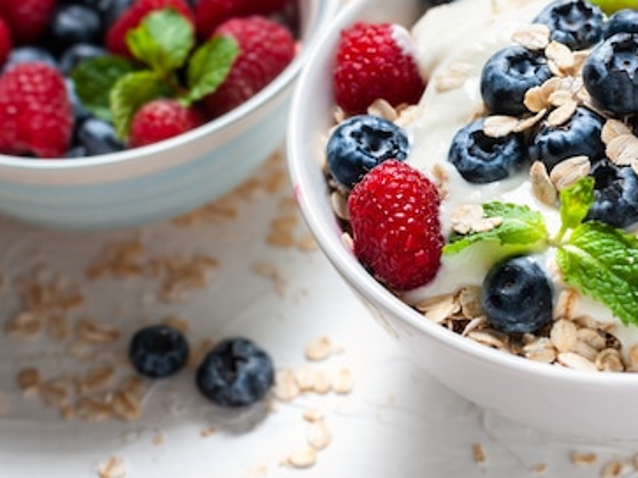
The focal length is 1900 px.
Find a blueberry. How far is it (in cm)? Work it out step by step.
Position in the image: (362, 146)
Endpoints: (327, 166), (401, 129)
Size in pixels = sqrt((401 - 327)^2 + (166 - 129)^2) = 83 px
Real size ≈ 1.7 cm
Distance = focal length * real size / size in pixels = 1900 * 1.7 / 83 = 38.9 cm
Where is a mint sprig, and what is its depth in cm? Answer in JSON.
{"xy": [589, 255], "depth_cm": 35.7}
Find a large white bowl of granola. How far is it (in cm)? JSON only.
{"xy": [626, 166], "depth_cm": 36.7}
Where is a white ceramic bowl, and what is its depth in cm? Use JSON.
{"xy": [630, 392], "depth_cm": 34.7}
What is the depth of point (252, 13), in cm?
46.3
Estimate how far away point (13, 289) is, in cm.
44.4
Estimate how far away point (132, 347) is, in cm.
42.4
